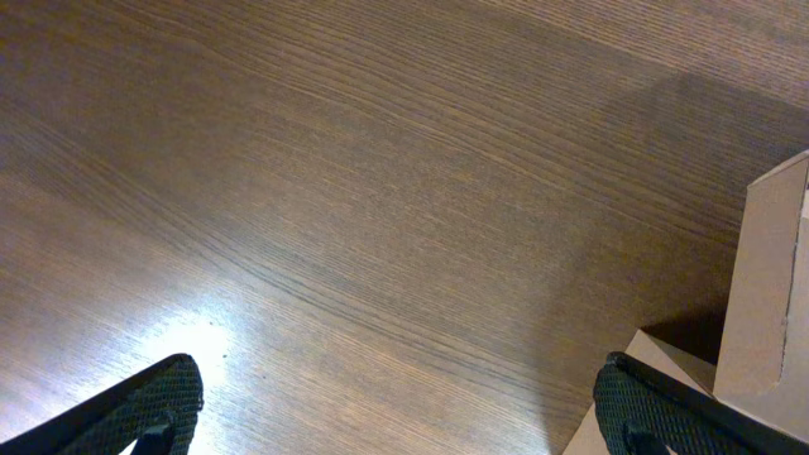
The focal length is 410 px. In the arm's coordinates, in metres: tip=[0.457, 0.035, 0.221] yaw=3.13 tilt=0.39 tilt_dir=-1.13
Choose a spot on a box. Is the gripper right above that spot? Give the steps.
Box: pixel (762, 368)
Going straight down, the gripper lands at: (456, 240)
Gap right in the picture ≈ 0.148 m
Gap up in the picture ≈ -0.038 m
Picture right, in the arm's axes = (cos(yaw), sin(yaw)) = (cos(3.13), sin(3.13)) = (-1.000, 0.012)
Picture up, in the arm's axes = (-sin(yaw), cos(yaw)) = (-0.012, -1.000)
Move = gap right × picture right + gap up × picture up = 0.148 × (-1.000, 0.012) + (-0.038) × (-0.012, -1.000) = (-0.148, 0.040) m
Target = tip + move = (0.457, 0.035) + (-0.148, 0.040) = (0.309, 0.075) m
Length of the move = √((-0.148)² + 0.040²) = 0.153 m
Lined up (within 0.02 m)? 0.153 ≥ 0.02, so no
